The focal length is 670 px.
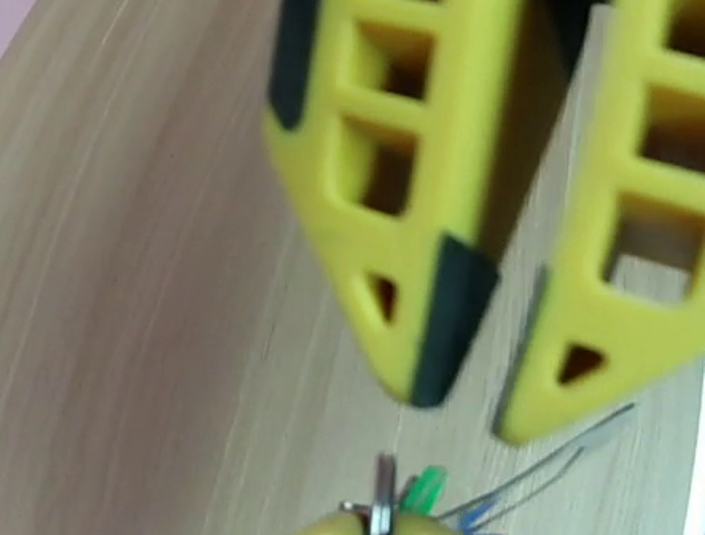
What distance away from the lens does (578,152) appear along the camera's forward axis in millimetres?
437

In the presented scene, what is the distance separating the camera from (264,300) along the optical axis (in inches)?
17.72

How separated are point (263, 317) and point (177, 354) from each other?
2.63 inches

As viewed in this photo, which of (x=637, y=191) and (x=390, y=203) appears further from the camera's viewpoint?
(x=390, y=203)

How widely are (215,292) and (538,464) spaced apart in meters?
0.243

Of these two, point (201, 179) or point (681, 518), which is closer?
point (681, 518)

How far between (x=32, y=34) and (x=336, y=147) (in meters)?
0.702

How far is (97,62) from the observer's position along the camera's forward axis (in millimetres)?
587

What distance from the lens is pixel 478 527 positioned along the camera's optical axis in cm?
36.4

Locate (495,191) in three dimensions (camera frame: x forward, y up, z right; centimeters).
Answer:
(7.6, 0.9, 1.7)

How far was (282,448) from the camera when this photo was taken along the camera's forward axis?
40.7 centimetres

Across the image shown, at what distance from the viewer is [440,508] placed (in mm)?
374

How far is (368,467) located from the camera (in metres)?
0.392

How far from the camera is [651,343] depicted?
6.1cm

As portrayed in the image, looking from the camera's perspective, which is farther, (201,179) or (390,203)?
(201,179)

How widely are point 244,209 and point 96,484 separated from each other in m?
0.227

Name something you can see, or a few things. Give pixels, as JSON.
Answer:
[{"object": "green key", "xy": [422, 489]}]

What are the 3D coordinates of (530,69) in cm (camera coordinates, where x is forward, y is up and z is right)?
(7.7, 2.4, 2.2)
